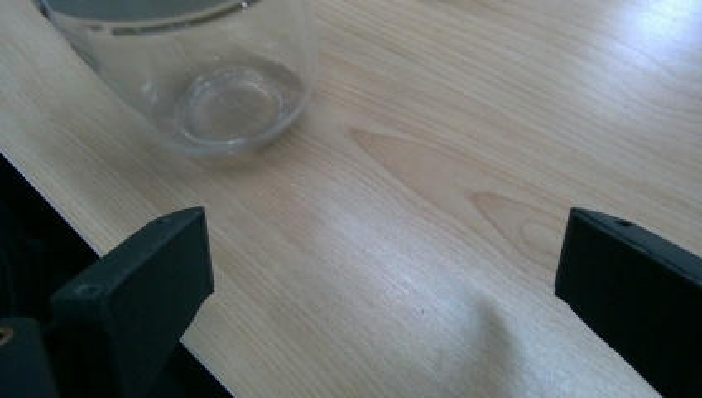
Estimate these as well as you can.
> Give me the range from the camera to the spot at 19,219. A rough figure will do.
14 cm
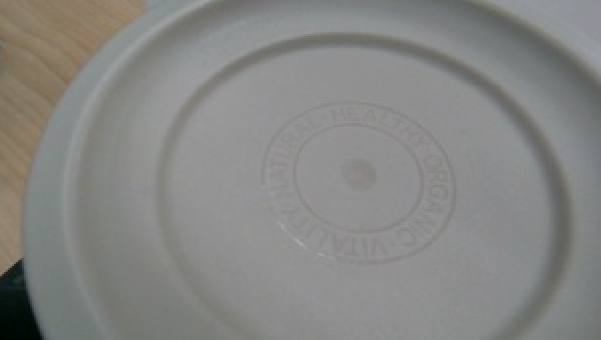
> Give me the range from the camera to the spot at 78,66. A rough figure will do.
27 cm
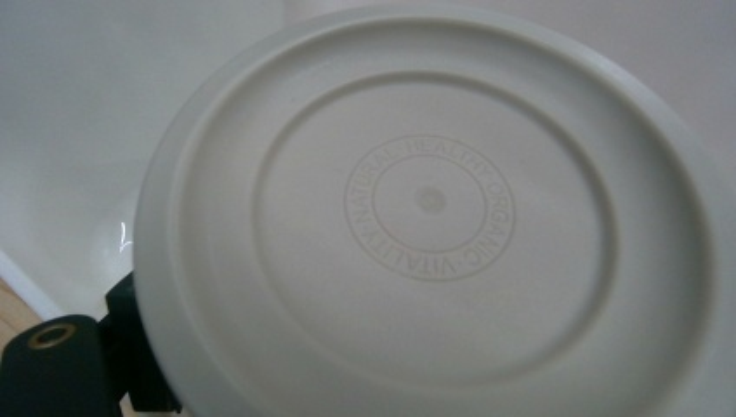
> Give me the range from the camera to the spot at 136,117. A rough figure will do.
13 cm
